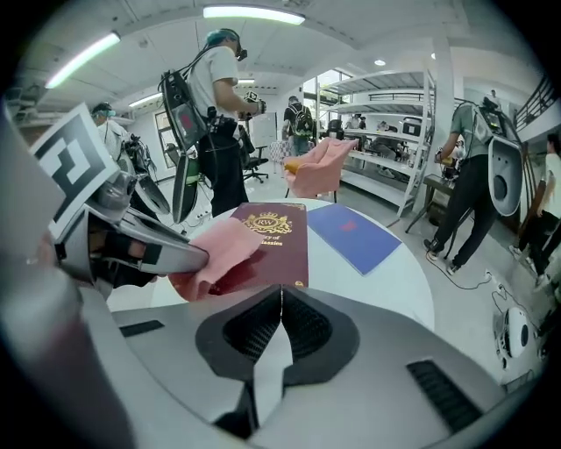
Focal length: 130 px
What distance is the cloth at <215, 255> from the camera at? Looks like 5.8 inches.
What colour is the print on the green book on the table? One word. Gold, though the book is dark red.
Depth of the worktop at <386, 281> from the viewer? About 6.7 inches.
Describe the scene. A round white table holds a dark red book with gold print, a blue folder-like item and a pink cloth. Behind it, several people wearing backpack-style gear stand in a bright room with a pink armchair and metal shelving.
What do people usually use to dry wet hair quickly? A hair dryer.
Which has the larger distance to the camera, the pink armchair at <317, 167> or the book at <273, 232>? I'd go with the pink armchair.
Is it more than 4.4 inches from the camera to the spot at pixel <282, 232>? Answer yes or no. Yes
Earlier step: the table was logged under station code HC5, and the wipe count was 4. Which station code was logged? The logged station code was HC5.
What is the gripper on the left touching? A pink cloth.
